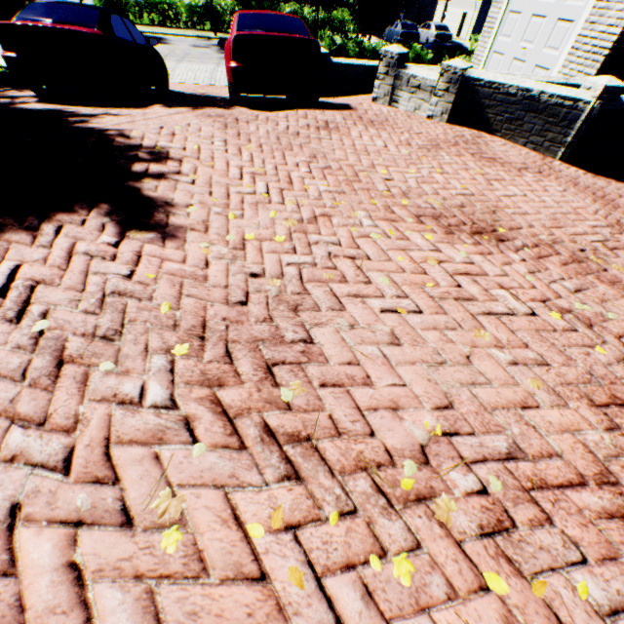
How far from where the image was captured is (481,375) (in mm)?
2174

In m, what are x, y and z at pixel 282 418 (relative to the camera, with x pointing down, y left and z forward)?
(0.62, 0.17, 1.80)

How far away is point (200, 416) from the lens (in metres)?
1.75

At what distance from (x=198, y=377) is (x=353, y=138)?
470cm

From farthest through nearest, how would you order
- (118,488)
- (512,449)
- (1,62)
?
(1,62), (512,449), (118,488)

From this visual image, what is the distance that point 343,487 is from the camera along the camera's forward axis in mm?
1602

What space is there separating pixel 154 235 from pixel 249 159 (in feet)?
6.53

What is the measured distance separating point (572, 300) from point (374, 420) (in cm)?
237

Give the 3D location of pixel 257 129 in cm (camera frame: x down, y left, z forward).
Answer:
(-295, 87, 504)

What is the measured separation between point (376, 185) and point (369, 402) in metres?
2.95

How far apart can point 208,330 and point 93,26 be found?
766 centimetres

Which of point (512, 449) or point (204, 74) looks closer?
point (512, 449)

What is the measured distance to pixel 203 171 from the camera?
3844 millimetres

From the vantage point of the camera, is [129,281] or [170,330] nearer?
[170,330]

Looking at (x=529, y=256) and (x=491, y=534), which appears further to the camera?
(x=529, y=256)

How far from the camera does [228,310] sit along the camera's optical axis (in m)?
2.29

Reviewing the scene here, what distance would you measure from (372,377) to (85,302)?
210 cm

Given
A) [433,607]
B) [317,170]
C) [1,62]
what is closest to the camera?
[433,607]

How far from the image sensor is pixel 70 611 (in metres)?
1.20

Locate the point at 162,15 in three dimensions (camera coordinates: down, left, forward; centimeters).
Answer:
(-2132, 1075, 2241)

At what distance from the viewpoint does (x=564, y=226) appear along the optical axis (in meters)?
3.83

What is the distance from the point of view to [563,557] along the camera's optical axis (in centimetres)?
153

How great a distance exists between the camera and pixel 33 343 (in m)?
1.98
